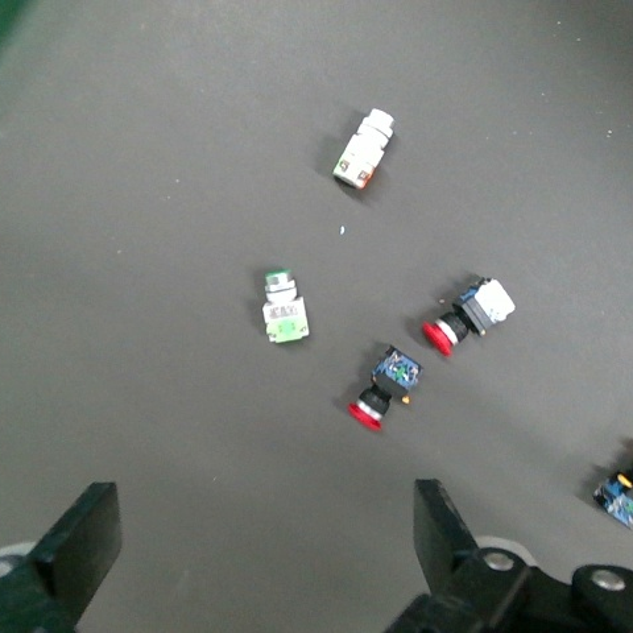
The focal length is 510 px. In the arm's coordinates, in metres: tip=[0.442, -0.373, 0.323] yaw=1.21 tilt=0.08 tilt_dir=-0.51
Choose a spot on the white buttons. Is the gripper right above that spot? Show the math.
White buttons: at (285, 307)
Going straight down, the gripper lands at: (293, 335)
Offset right in the image ≈ -0.006 m
Offset up in the image ≈ 0.025 m
Image right, in the arm's axes = (cos(yaw), sin(yaw)) = (cos(1.21), sin(1.21)) = (0.353, 0.936)
Image up, in the arm's axes = (-sin(yaw), cos(yaw)) = (-0.936, 0.353)
Move = offset right * image right + offset up * image up = -0.006 * (0.353, 0.936) + 0.025 * (-0.936, 0.353) = (-0.026, 0.003) m
Target = tip + move = (0.442, -0.373) + (-0.026, 0.003) = (0.416, -0.370) m
Length of the move = sqrt((-0.026)^2 + 0.003^2) = 0.026 m
Lined up (within 0.02 m)? 0.026 >= 0.02, so no
